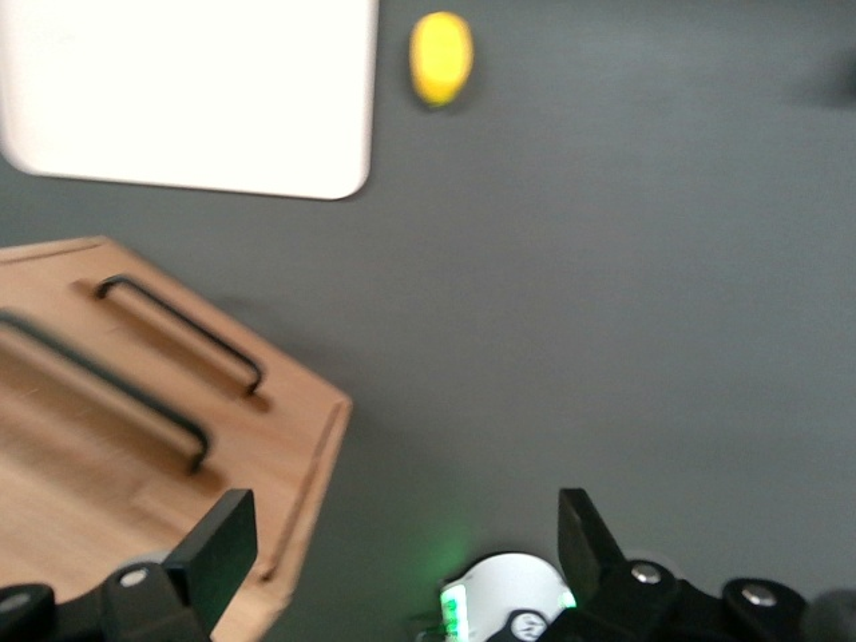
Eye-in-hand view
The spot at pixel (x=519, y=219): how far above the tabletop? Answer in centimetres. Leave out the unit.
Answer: 0.0
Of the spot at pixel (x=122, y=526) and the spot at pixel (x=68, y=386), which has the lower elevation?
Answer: spot at pixel (x=68, y=386)
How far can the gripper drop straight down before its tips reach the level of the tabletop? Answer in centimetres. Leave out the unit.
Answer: 45.9
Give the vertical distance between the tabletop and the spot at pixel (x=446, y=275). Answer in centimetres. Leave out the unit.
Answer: 0.0
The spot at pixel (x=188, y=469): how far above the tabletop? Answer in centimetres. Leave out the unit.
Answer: 27.5
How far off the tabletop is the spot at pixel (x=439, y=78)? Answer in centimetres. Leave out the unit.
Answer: 4.0
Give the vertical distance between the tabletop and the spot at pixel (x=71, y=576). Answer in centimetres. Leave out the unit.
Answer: 36.7
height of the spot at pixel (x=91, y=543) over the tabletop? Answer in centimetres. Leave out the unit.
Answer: 35.2
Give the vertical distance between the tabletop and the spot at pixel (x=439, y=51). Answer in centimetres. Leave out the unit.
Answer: 3.8
